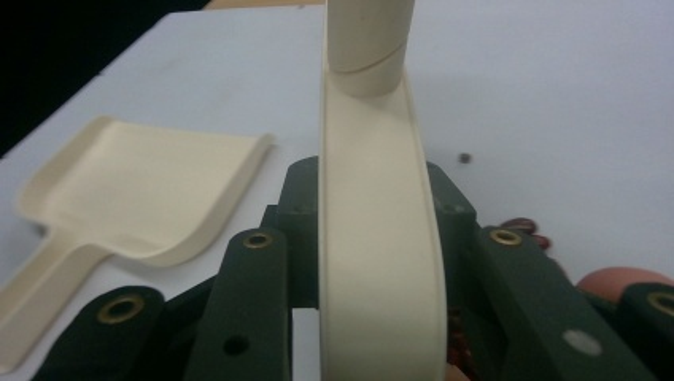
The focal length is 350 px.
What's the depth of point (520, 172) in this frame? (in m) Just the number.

0.170

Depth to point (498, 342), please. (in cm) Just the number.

6.6

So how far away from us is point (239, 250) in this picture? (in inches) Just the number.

2.8

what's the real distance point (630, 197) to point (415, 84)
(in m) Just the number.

0.133

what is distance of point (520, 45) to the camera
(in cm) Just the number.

22.7

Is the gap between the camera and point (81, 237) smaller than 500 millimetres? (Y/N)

Y

